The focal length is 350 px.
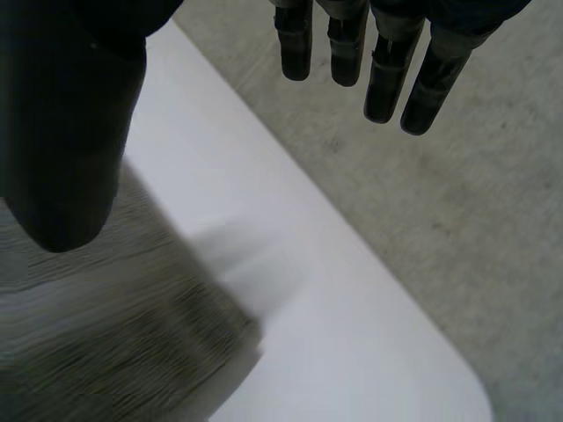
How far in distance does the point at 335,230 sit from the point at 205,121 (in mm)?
247

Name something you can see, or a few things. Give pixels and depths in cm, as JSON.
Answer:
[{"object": "table", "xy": [440, 370], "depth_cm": 46.4}]

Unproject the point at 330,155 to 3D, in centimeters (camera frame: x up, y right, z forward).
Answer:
(9.0, 8.8, 58.8)

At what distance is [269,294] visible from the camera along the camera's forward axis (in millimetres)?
318

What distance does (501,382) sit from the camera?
52.5 cm

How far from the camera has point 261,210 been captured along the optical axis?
40.9 centimetres

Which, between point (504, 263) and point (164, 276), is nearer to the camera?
point (164, 276)

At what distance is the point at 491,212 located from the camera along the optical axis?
0.495 meters

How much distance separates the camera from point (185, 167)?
1.173 ft

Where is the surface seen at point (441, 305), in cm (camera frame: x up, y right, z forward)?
(-15.5, 25.8, 54.7)

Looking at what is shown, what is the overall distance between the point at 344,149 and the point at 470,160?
0.614ft

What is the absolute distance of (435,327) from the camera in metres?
0.549

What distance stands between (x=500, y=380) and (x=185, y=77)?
26.22 inches

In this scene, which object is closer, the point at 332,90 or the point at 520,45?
the point at 520,45

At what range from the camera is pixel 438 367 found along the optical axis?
466 millimetres

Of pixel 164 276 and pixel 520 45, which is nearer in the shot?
pixel 164 276

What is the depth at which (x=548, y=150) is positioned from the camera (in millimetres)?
454

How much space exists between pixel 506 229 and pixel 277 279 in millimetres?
360
